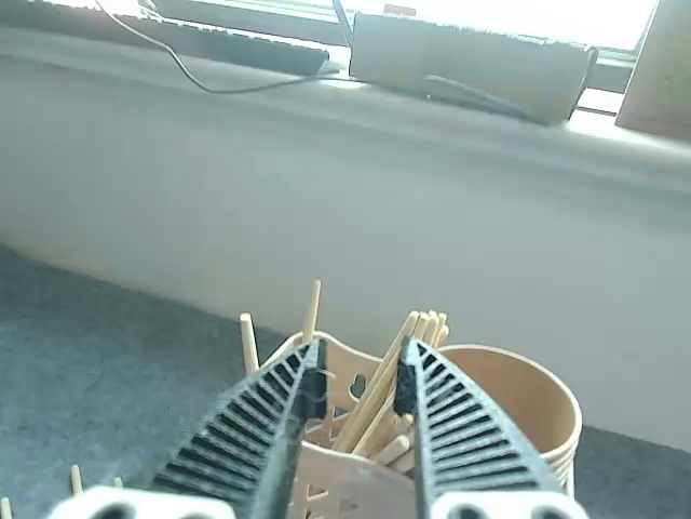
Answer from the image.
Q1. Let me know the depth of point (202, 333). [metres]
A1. About 0.544m.

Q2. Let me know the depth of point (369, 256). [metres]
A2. About 0.495m.

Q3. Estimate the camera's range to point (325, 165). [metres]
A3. About 0.472m.

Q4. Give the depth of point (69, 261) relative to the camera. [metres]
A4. About 0.629m.

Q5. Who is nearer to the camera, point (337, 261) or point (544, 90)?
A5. Point (544, 90).

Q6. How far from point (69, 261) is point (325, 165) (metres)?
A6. About 0.385m.

